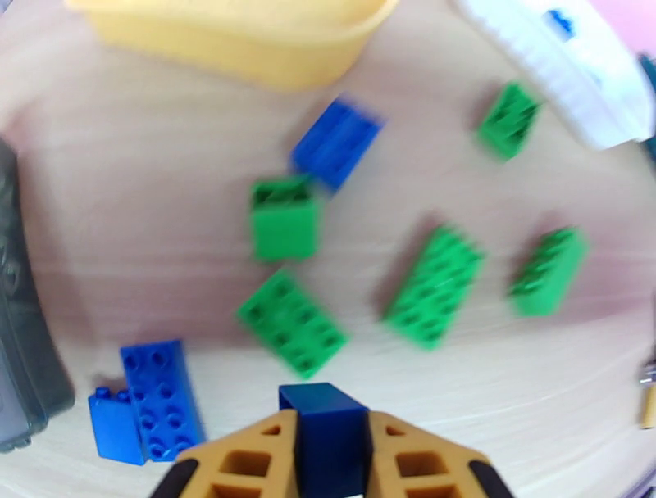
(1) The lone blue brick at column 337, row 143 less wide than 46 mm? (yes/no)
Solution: yes
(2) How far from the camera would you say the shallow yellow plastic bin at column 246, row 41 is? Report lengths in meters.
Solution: 0.142
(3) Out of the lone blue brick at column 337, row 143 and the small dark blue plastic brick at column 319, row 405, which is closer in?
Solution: small dark blue plastic brick
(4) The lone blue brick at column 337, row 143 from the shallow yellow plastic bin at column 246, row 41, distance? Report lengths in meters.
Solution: 0.074
